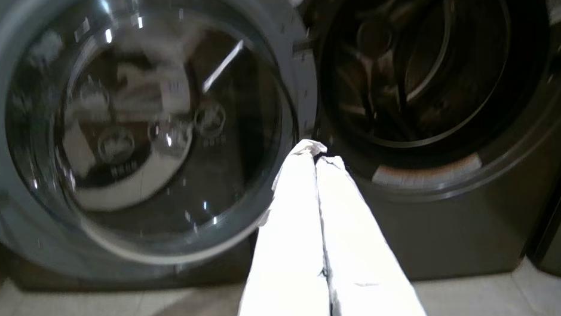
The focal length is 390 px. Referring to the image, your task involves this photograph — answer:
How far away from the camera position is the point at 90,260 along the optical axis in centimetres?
55.8

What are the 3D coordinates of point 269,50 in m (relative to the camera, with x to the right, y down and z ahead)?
(-0.017, -0.166, 0.618)

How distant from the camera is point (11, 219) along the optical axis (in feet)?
1.65

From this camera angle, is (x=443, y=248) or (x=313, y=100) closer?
(x=313, y=100)

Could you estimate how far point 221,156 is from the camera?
80.0 cm

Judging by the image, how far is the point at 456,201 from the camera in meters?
0.88

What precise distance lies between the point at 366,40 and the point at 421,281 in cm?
65.3

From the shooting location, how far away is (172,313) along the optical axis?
0.96m

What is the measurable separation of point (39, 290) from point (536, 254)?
133.1cm

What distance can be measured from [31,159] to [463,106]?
0.78 metres

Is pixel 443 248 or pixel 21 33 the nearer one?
pixel 21 33

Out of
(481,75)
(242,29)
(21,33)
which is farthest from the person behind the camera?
(481,75)

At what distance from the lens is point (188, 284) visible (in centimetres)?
101.4

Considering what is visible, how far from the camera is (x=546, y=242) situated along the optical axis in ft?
3.26

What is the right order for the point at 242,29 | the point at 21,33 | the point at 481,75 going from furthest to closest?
the point at 481,75 > the point at 242,29 > the point at 21,33

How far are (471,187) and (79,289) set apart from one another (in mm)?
1000

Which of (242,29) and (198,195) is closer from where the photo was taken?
(242,29)

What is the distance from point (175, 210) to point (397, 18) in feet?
1.97

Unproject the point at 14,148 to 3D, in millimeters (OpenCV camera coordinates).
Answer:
(-322, -11, 469)

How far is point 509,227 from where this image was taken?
0.94 metres

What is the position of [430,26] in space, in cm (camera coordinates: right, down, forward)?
(27.6, -24.2, 73.4)

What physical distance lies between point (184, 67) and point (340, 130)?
33.4 cm

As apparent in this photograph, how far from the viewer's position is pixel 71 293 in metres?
1.01
